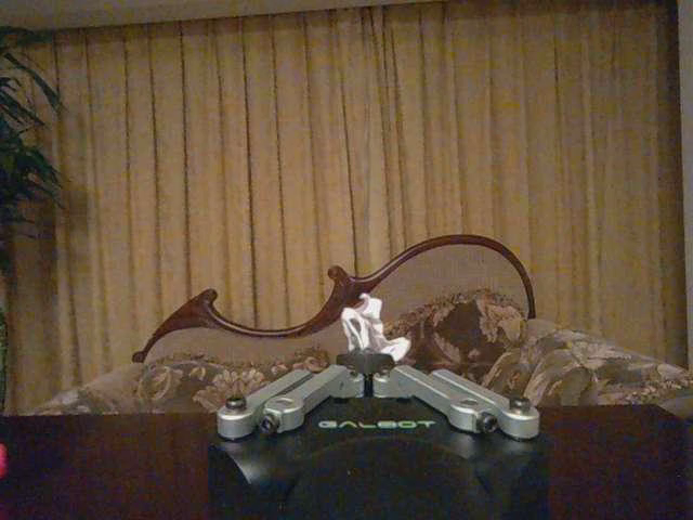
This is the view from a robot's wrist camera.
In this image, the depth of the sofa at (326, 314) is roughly 1.81 m.
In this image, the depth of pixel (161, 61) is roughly 2.32 m.
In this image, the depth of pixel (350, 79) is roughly 2.27 m.
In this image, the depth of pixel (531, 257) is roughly 2.26 m.
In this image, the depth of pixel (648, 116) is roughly 2.21 m.
